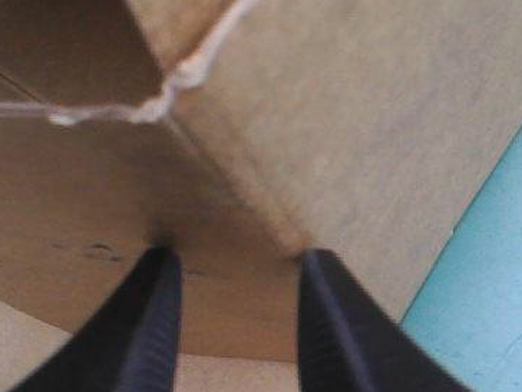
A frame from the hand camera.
Q1. how far from the box near (x=237, y=35) are the gripper tips right now
Give it in centimeters.
A1. 6.1 centimetres.

